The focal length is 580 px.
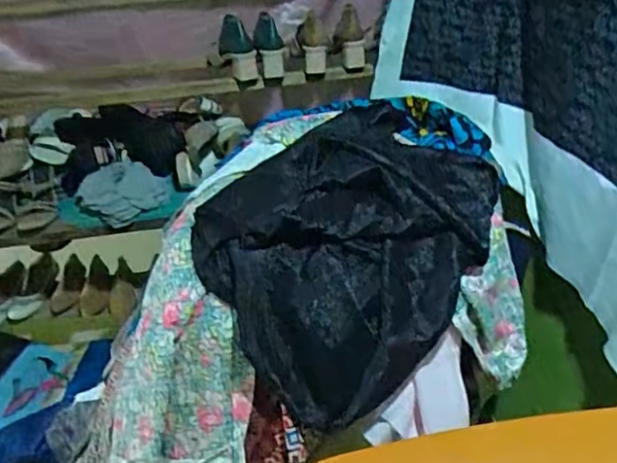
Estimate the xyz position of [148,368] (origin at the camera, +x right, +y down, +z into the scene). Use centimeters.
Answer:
(-26.3, 22.4, 93.3)

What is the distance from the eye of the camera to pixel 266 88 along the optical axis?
1.330 m

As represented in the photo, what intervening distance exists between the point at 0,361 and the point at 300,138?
1.237 metres

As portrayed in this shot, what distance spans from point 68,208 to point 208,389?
60.0cm

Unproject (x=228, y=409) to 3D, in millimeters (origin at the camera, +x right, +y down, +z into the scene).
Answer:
(-126, 281, 903)

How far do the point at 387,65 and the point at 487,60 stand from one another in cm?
21.4

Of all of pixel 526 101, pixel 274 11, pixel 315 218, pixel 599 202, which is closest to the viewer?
pixel 315 218

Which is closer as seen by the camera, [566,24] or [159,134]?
[566,24]

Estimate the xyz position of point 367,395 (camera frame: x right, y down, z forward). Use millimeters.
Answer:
(87, 242, 859)

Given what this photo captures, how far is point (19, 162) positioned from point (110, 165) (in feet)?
0.653

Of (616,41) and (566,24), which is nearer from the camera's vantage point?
(616,41)

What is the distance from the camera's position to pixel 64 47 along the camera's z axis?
1.288 metres

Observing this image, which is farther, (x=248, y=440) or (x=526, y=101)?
(x=526, y=101)

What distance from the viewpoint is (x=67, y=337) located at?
69.94 inches

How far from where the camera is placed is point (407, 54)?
4.166 feet

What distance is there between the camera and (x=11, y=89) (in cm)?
127.7

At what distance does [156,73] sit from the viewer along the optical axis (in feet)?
4.461

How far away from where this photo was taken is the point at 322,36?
125.0 centimetres

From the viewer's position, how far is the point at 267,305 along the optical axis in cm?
87.3

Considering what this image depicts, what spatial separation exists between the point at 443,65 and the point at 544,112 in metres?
0.251

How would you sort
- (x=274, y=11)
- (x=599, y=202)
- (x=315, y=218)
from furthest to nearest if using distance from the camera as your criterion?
(x=274, y=11)
(x=599, y=202)
(x=315, y=218)

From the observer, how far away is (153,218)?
1.285 m

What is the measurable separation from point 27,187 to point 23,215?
0.067 m
